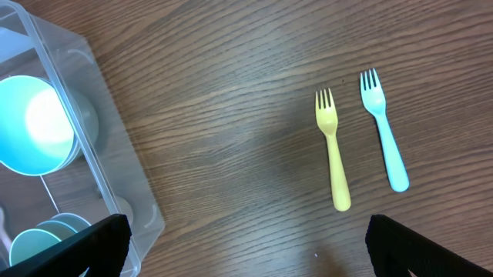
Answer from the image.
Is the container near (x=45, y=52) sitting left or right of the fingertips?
Left.
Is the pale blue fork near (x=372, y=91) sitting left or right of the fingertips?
Right.
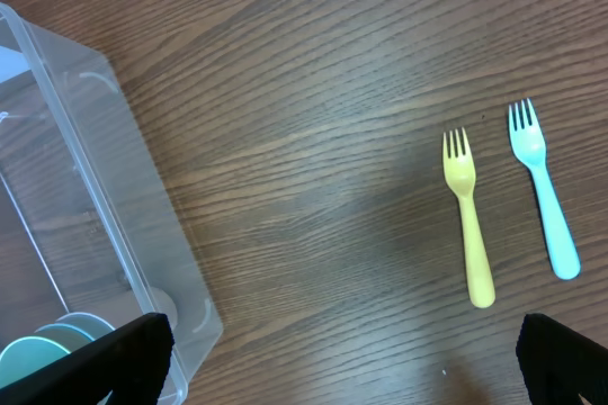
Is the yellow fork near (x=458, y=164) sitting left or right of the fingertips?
Right.
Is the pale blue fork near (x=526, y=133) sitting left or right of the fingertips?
Right.
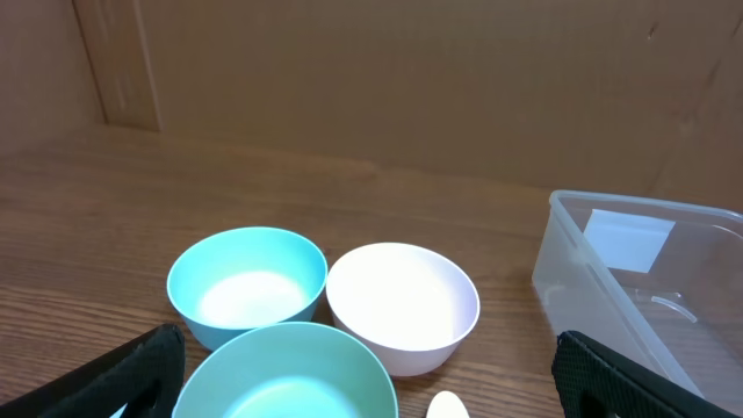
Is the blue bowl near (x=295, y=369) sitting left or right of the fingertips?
Left.
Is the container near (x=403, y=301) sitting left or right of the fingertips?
Right.
